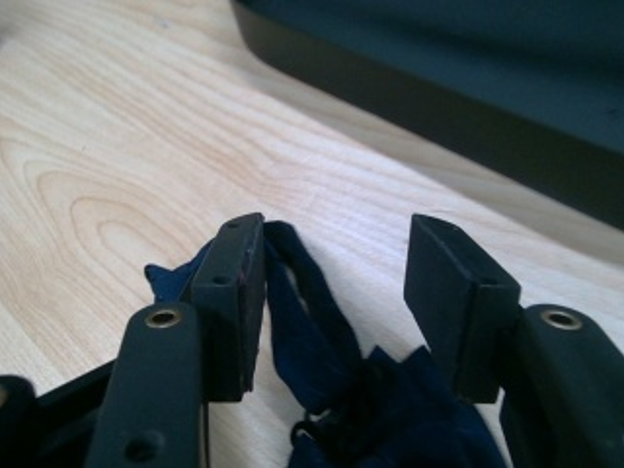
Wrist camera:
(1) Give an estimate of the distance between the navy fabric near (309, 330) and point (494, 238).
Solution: 6.9 cm
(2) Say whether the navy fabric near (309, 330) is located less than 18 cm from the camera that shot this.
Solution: yes
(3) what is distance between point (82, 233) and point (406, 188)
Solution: 12.9 cm
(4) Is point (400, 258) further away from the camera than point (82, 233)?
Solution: no
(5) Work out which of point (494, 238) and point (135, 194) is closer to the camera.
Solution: point (494, 238)
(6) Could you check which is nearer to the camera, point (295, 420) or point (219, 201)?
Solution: point (295, 420)
